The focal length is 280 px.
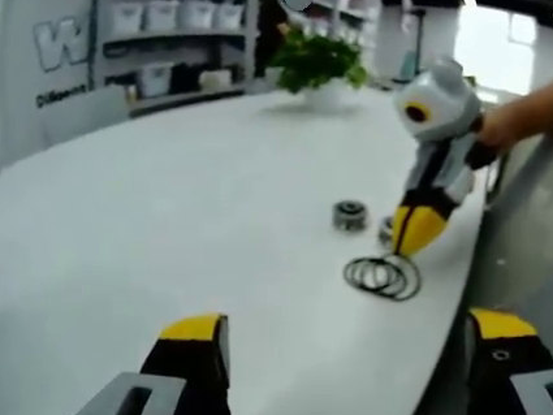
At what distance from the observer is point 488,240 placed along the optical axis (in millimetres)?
281

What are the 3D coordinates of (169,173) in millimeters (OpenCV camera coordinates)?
(-199, -58, 480)

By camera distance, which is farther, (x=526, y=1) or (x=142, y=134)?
(x=526, y=1)

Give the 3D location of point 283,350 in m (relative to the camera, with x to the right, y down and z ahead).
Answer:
(0.000, 0.105, 0.185)

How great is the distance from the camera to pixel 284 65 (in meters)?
0.87

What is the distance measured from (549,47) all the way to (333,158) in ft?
17.70

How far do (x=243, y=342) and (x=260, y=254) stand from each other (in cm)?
10.7

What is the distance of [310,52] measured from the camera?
2.622ft

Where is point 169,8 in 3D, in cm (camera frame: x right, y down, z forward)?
(-97.0, -152.3, 168.0)

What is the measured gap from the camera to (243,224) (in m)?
0.33

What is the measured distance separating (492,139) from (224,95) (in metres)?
2.89

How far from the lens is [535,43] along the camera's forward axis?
2.48m

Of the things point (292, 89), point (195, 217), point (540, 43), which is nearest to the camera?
point (195, 217)

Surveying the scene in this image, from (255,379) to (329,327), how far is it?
7.2 centimetres

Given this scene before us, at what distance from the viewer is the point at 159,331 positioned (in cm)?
20.0

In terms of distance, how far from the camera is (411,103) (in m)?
0.23

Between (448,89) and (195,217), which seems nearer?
(448,89)

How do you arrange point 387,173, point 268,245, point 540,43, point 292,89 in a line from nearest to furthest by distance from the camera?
point 268,245 < point 387,173 < point 292,89 < point 540,43

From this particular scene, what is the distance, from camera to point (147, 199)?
0.40m

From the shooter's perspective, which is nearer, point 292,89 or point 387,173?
point 387,173

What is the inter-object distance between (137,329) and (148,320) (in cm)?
1.5

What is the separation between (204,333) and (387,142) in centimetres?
62.3

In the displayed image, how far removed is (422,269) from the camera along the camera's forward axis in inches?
9.50
